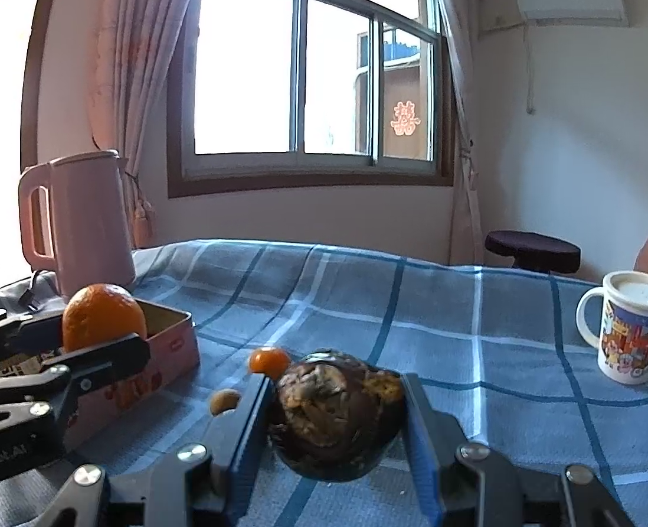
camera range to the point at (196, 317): 17.0in
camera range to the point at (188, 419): 9.5in
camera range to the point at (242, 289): 19.1in
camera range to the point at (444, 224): 94.6in
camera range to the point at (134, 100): 37.7in
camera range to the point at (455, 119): 87.7in
